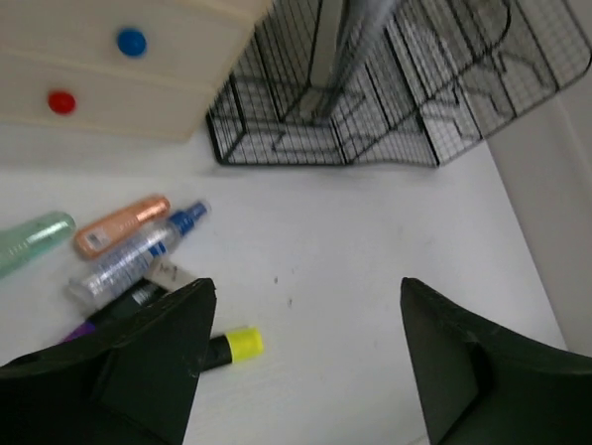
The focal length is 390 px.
Would you say the pale green bottle is left or right of the gripper?
(1) left
(2) right
(1) left
The orange tube is on the left or the right of the end effector?
(1) left
(2) right
(1) left
Does the TCP fall short of the pale green bottle after 3 inches along its heading?
(1) No
(2) Yes
(2) Yes
remaining gripper advance to the orange tube?
(1) 12 inches
(2) 5 inches
(3) 8 inches
(2) 5 inches
